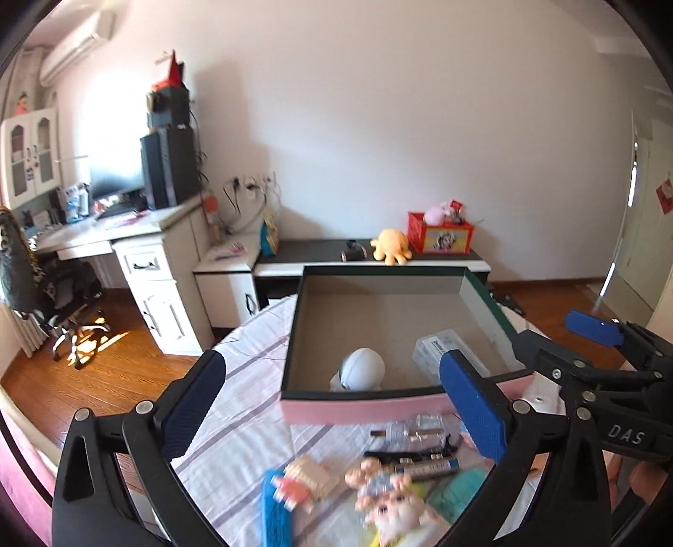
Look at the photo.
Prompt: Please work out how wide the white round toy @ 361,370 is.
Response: Best guess: 4.5 centimetres.

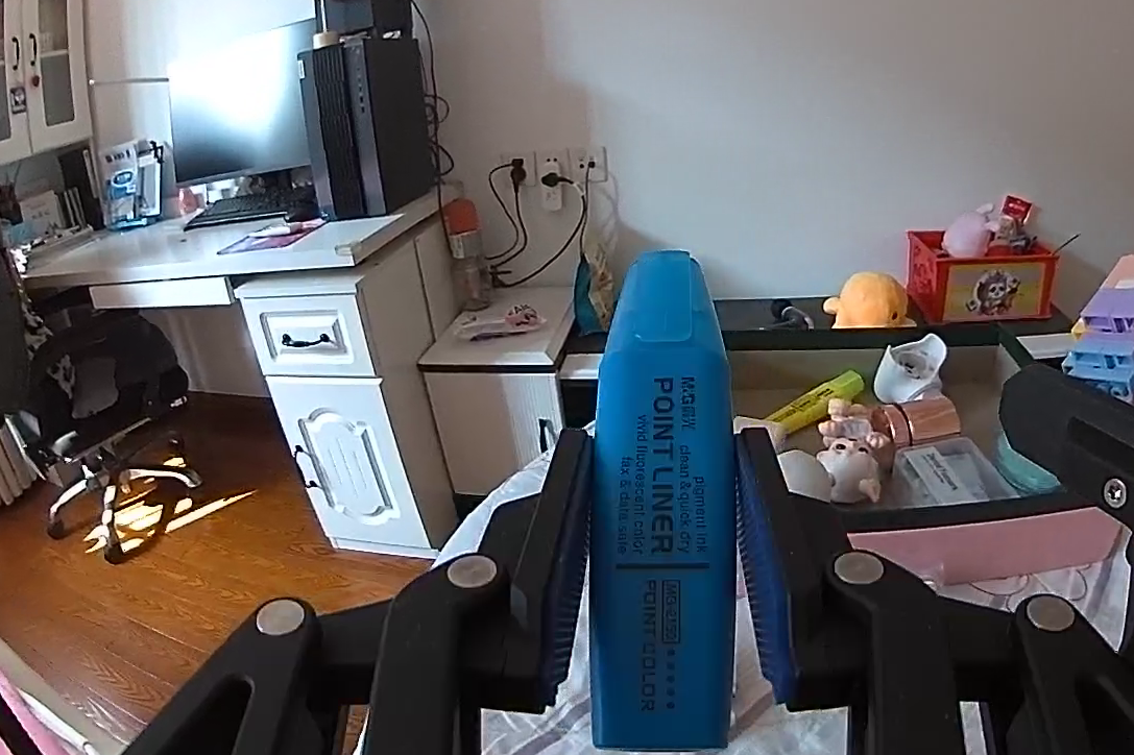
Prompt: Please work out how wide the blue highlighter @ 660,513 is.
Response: Best guess: 2.4 centimetres.

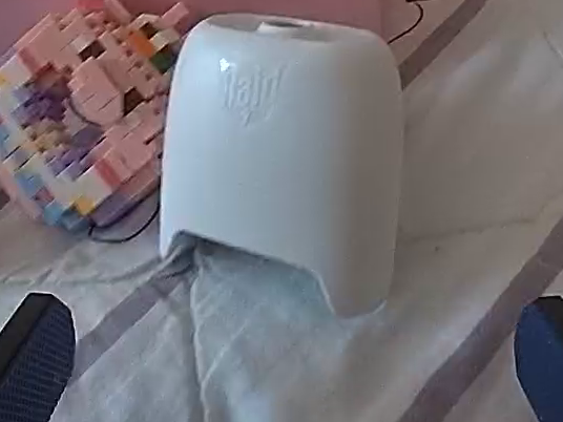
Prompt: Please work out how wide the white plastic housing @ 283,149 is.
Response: Best guess: 4.8 centimetres.

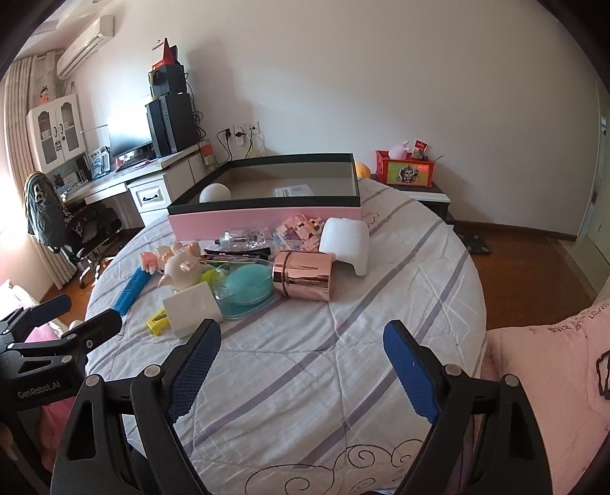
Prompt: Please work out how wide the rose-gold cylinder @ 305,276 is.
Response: Best guess: 5.2 centimetres.

